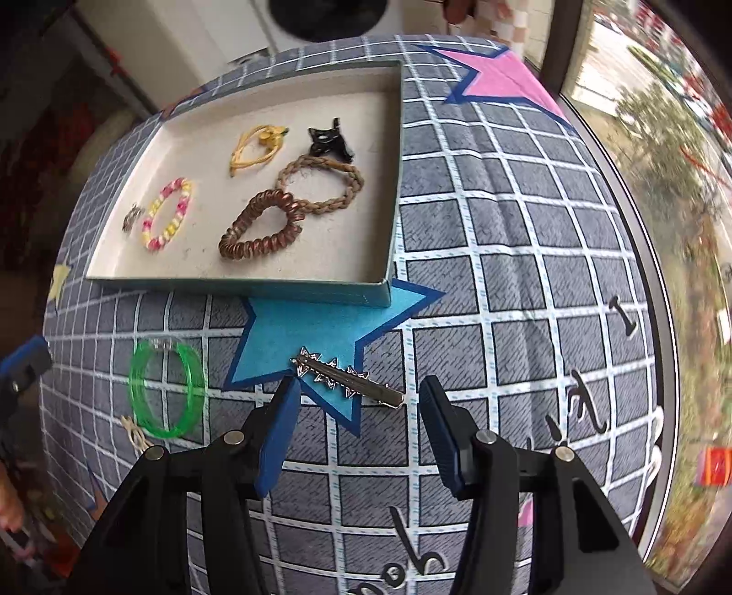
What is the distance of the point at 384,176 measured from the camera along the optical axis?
0.558ft

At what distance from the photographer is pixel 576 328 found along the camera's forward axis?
0.128 meters

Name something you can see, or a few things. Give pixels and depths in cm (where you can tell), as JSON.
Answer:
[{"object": "silver spiked hair clip", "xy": [347, 375], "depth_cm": 14.6}, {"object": "blue star", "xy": [311, 334], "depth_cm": 15.6}, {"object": "green bangle", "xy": [165, 389]}, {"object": "checked cloth", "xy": [525, 238], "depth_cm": 14.6}]

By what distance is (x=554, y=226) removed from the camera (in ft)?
0.478

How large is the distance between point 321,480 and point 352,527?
0.034 meters

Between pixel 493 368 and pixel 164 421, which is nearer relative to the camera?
pixel 493 368

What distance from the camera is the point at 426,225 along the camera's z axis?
161 mm

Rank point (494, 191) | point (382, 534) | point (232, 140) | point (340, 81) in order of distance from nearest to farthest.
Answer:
point (382, 534) < point (494, 191) < point (340, 81) < point (232, 140)

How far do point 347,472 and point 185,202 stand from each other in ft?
0.776

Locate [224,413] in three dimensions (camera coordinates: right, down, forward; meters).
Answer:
(-0.084, 0.063, 0.154)

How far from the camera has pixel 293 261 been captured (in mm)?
166

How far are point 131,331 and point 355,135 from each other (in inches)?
9.67

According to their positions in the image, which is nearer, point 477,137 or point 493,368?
point 493,368

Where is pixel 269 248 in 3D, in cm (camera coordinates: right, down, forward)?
(-5.4, -3.9, 16.2)

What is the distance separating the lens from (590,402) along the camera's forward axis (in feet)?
0.382

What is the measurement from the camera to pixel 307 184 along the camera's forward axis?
0.179 meters

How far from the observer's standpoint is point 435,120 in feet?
0.591
